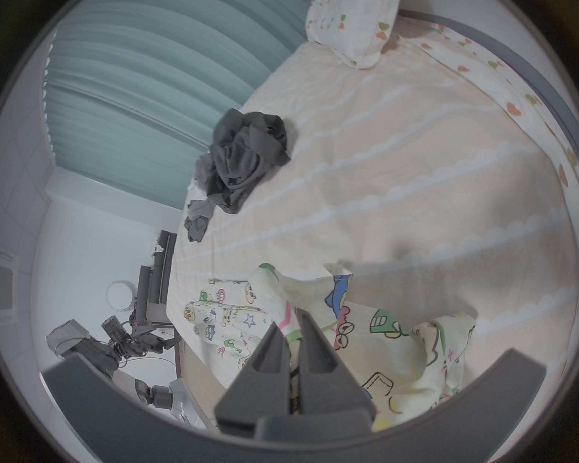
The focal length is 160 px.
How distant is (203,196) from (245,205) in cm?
31.2

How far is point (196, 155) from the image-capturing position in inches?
58.76

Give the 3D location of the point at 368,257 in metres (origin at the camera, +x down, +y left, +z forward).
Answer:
(0.029, -0.087, 0.160)

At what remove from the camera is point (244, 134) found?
0.949 feet

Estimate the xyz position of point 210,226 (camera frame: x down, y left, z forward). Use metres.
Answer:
(-0.019, 0.296, 0.553)

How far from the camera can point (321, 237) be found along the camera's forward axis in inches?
8.03

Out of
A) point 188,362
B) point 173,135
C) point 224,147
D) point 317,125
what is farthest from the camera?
point 188,362

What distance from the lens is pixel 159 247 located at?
6.952 ft

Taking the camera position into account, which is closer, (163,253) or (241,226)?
(241,226)

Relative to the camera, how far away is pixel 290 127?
329 mm

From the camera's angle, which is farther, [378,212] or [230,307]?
[230,307]

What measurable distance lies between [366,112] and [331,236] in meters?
0.209

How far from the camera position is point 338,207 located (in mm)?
198

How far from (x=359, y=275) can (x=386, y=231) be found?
0.185 ft

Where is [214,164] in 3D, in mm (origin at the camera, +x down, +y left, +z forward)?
(-199, 223, 416)

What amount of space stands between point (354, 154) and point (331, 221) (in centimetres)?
10.4

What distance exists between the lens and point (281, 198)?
11.35 inches

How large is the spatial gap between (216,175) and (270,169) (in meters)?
0.182

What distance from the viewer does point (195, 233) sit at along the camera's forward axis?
0.575m

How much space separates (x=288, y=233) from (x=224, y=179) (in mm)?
249

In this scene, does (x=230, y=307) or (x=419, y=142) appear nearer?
(x=419, y=142)

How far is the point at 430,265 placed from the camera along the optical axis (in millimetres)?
117

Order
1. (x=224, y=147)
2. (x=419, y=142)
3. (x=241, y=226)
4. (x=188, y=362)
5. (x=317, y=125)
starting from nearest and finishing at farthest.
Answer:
(x=419, y=142) < (x=317, y=125) < (x=224, y=147) < (x=241, y=226) < (x=188, y=362)
